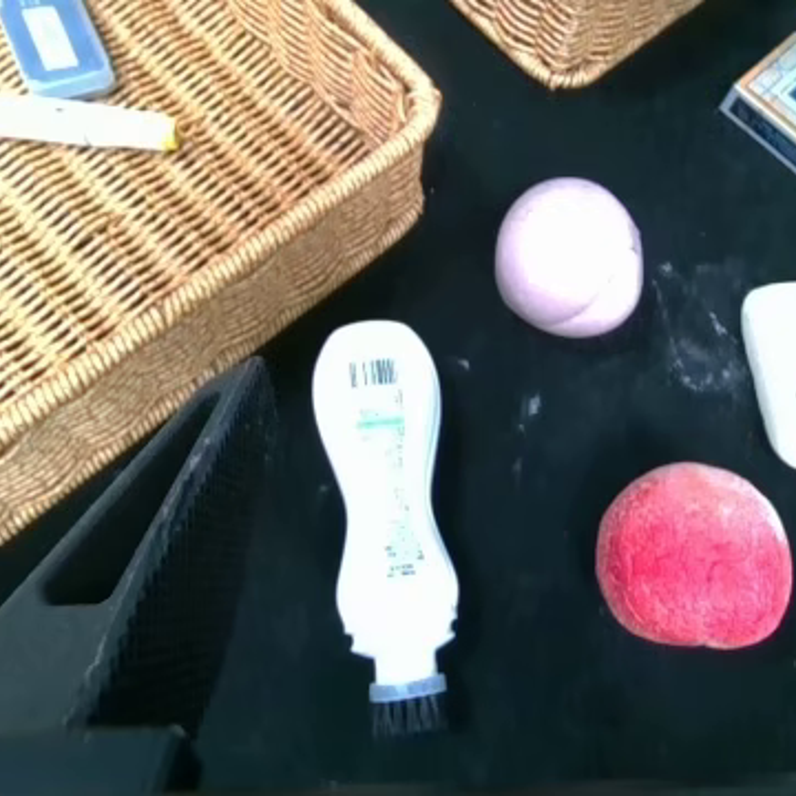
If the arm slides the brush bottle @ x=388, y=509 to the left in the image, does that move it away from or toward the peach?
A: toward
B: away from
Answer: B
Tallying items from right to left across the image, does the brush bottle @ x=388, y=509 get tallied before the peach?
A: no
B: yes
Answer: A
